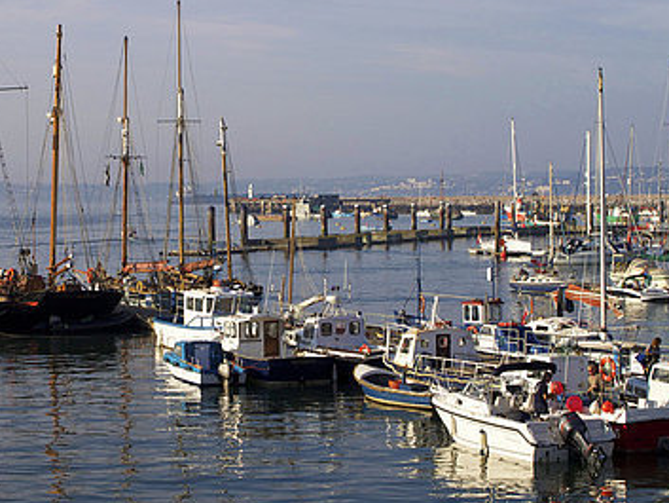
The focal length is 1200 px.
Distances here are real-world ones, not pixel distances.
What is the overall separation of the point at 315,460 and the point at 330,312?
19.6 m

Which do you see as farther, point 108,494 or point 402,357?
point 402,357

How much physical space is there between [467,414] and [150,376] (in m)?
20.9

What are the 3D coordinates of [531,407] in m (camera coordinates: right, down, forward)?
(5.97, 4.71, 36.82)

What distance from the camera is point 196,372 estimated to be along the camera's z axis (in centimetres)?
5064

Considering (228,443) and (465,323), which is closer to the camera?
(228,443)

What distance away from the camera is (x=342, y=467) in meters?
36.7

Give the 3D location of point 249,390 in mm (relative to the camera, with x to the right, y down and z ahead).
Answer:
(-3602, 5832, 50516)

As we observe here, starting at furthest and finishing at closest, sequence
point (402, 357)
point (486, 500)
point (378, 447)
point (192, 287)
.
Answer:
point (192, 287), point (402, 357), point (378, 447), point (486, 500)

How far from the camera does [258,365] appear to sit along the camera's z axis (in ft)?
165

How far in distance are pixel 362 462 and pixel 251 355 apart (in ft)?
48.2

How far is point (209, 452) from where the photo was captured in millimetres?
38656

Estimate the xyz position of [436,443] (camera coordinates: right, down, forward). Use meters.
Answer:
(3.38, 6.35, 40.11)

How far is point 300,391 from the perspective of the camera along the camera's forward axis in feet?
164

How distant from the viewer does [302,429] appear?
140 ft

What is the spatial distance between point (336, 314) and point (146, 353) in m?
12.4

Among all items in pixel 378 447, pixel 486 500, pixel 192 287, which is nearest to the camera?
pixel 486 500

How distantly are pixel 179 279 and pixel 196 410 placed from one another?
3065 cm

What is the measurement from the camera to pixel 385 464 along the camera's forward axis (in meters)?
37.2

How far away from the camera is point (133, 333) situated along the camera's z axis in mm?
71509

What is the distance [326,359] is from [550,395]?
14.8 metres

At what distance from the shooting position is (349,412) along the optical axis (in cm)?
4558
